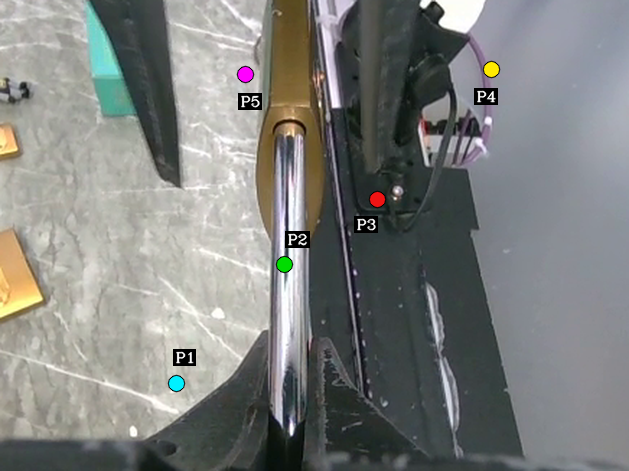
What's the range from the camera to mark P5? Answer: about 56.1 cm
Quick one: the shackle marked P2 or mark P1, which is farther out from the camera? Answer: mark P1
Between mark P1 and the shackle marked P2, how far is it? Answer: about 33.4 cm
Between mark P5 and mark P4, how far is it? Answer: about 26.1 cm
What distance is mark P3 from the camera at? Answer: about 50.4 cm
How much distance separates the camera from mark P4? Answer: about 61.3 cm
